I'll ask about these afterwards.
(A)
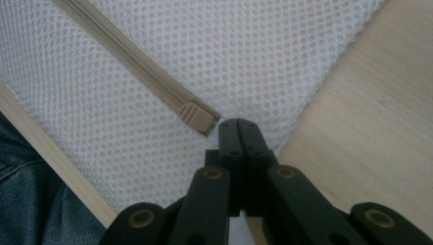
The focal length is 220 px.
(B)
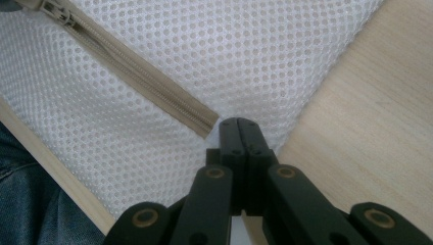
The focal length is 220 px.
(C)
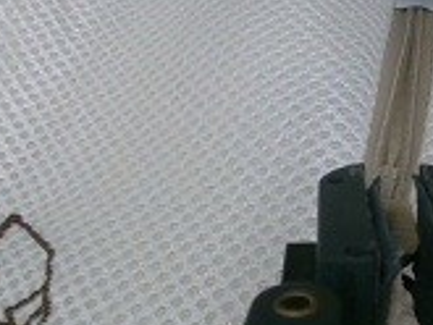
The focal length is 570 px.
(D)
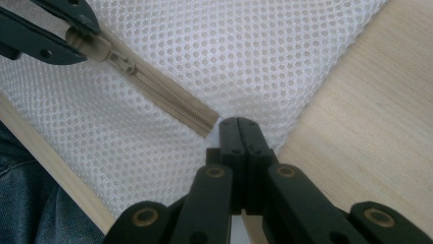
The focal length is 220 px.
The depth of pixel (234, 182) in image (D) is six centimetres.
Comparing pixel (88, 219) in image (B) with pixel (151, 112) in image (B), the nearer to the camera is pixel (151, 112) in image (B).
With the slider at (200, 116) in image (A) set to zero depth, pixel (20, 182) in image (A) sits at nine centimetres.
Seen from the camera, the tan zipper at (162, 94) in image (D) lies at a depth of eleven centimetres.
